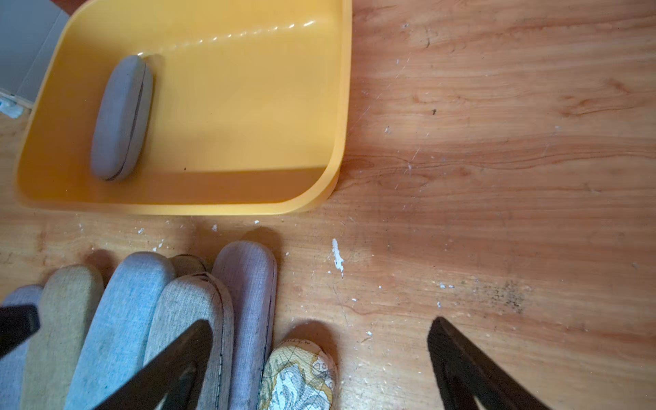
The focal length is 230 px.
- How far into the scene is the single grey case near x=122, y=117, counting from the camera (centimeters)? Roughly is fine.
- Approximately 28 centimeters.
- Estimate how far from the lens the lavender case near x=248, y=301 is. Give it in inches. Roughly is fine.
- Around 8 inches.
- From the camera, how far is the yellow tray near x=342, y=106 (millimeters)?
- About 164 millimeters from the camera.
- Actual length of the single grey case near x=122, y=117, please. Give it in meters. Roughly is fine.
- Probably 0.16 meters.
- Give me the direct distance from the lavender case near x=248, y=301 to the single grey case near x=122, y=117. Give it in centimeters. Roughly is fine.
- They're about 26 centimeters apart.
